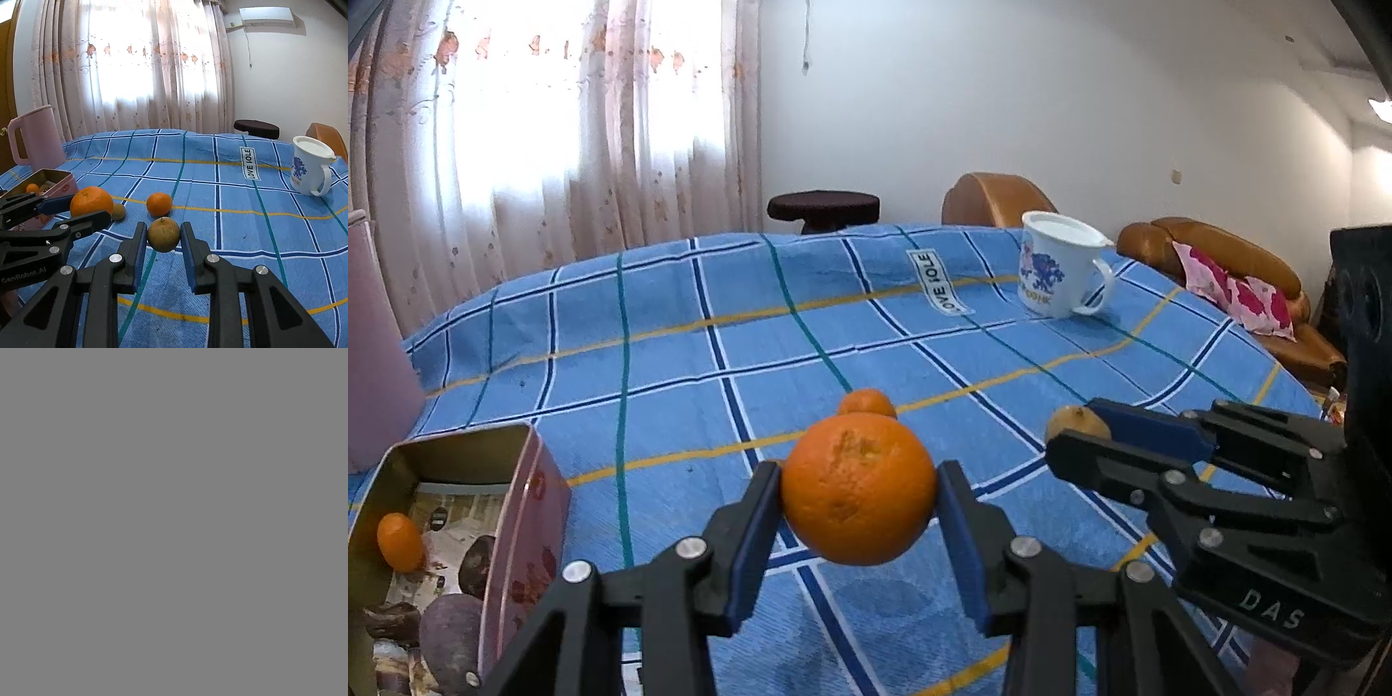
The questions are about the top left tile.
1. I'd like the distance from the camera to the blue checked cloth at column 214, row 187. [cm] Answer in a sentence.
The blue checked cloth at column 214, row 187 appears at a camera distance of 29.2 cm.
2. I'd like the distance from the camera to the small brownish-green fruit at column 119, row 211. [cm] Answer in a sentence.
The small brownish-green fruit at column 119, row 211 appears at a camera distance of 22.4 cm.
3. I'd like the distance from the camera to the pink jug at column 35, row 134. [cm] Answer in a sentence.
The pink jug at column 35, row 134 appears at a camera distance of 36.8 cm.
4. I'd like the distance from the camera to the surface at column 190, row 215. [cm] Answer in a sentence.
The surface at column 190, row 215 appears at a camera distance of 23.0 cm.
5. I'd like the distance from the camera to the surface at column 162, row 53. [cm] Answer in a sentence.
The surface at column 162, row 53 appears at a camera distance of 119.1 cm.
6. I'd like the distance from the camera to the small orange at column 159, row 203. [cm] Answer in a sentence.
The small orange at column 159, row 203 appears at a camera distance of 22.5 cm.
